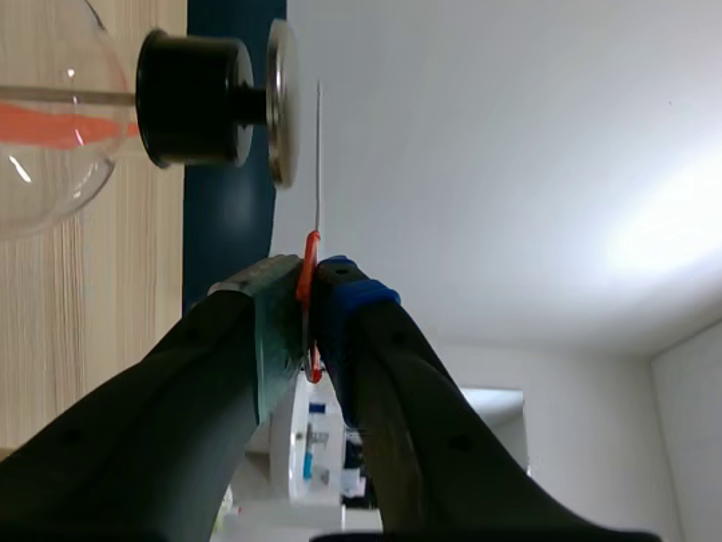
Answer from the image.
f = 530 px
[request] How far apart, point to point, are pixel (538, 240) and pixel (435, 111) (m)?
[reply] About 0.658 m apart.
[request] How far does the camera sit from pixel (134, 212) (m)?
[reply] 0.414 m, roughly.
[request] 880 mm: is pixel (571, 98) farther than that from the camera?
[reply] Yes.
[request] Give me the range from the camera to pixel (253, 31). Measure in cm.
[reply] Somewhere near 57.8 cm.
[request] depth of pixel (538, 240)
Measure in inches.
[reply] The camera is 65.4 in from pixel (538, 240).
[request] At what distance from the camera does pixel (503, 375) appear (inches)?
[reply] The depth is 98.1 in.
